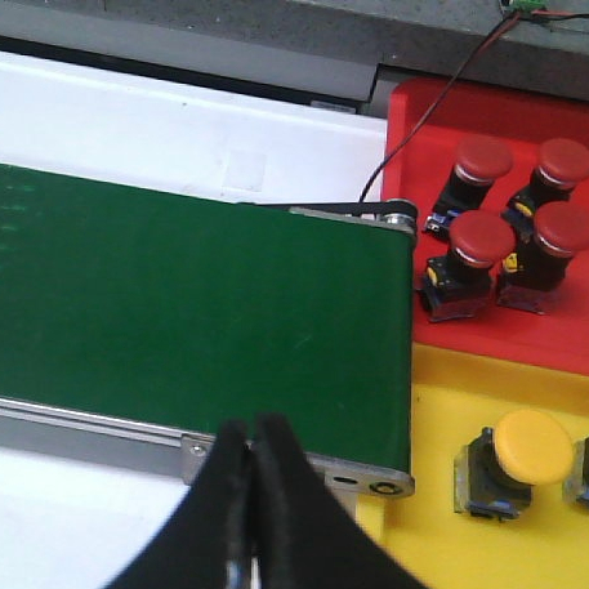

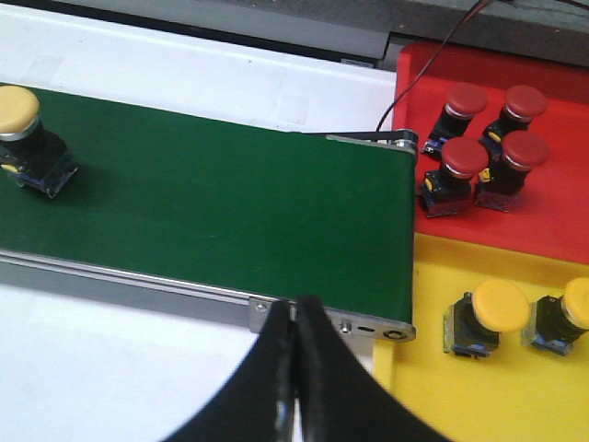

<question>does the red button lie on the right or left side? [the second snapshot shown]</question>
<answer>right</answer>
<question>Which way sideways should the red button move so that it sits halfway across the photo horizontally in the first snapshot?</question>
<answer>left</answer>
